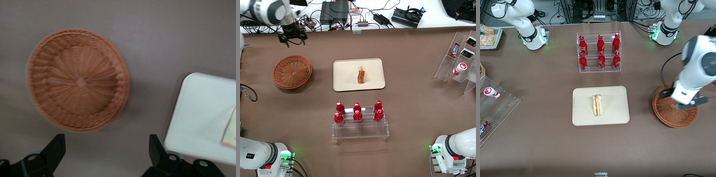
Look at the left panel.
> You're looking through the wrist camera. How would you move to aim straight at the empty basket seen at (78, 80)? Answer in a sentence.
It needs 110 mm left and 35 mm up.
> Relative to my fingertips, how far to the side is the tray seen at (199, 111)? Answer in a sentence.
It comes to 265 mm right.
> If the gripper moves 600 mm in the direction it points, is it still short of the empty basket seen at (78, 80), or not? (yes/no)
No.
> How far does the arm still need to advance before the fingertips are even with the tray seen at (199, 111)? Tell me briefly.
The tray seen at (199, 111): 274 mm.
